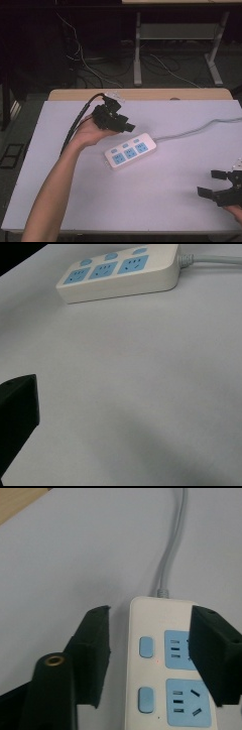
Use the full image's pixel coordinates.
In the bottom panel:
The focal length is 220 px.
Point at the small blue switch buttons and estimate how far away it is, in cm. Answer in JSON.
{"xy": [146, 645], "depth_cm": 18.8}
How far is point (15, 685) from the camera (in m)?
0.189
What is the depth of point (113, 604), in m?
0.237
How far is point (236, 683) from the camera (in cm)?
7.5
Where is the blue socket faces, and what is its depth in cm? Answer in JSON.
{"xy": [183, 689], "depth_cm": 17.5}
